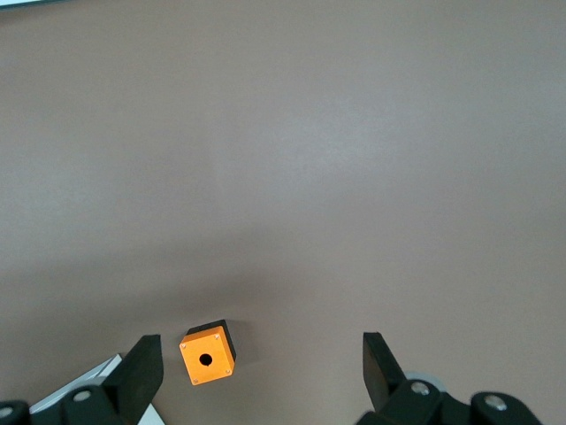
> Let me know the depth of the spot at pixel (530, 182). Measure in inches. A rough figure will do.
24 inches
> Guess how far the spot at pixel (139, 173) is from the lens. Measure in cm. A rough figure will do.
61 centimeters
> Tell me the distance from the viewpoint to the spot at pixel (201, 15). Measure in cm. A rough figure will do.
58 centimeters
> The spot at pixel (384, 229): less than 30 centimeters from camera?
No
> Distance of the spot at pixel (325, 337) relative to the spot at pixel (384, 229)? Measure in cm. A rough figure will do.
23 centimeters
